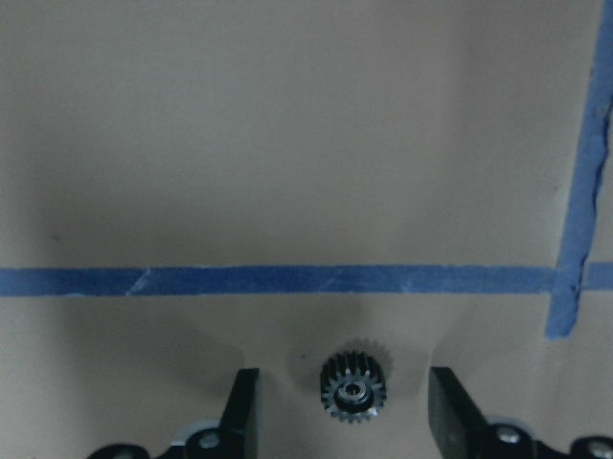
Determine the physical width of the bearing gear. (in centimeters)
~2.1 cm
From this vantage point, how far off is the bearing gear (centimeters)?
~14.6 cm
